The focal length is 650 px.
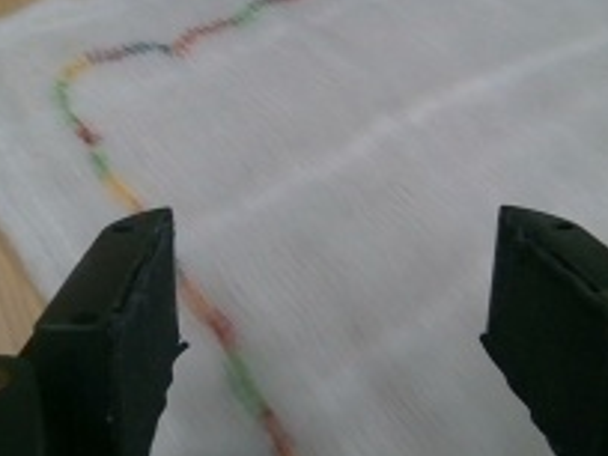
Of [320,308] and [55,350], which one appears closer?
[55,350]

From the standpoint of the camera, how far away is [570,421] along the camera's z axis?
8.1cm

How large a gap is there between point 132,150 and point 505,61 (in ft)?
0.398

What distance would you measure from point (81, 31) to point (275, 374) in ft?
0.387

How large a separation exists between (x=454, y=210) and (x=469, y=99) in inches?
1.61

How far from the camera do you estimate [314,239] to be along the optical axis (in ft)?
0.551

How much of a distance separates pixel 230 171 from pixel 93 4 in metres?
0.074

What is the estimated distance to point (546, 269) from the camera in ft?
0.281

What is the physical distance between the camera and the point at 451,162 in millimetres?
187

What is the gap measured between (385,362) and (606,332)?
85mm

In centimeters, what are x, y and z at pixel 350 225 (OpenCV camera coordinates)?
(1.2, -0.1, 17.2)

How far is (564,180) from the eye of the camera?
0.189 metres

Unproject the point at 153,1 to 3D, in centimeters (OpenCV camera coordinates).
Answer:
(-4.8, -7.2, 20.1)

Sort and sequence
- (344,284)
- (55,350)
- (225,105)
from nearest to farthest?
(55,350), (344,284), (225,105)

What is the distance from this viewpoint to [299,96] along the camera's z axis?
19.0 centimetres

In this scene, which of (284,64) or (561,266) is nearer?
(561,266)

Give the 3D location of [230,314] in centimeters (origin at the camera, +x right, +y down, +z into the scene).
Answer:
(-1.8, 2.1, 15.5)

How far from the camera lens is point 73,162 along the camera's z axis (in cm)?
16.9

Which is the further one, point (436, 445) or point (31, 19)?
point (31, 19)

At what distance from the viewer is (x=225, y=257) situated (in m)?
0.162

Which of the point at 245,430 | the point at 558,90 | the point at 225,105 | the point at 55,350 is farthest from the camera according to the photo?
the point at 558,90

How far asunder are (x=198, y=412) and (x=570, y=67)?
160mm

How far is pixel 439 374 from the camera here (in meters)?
0.156
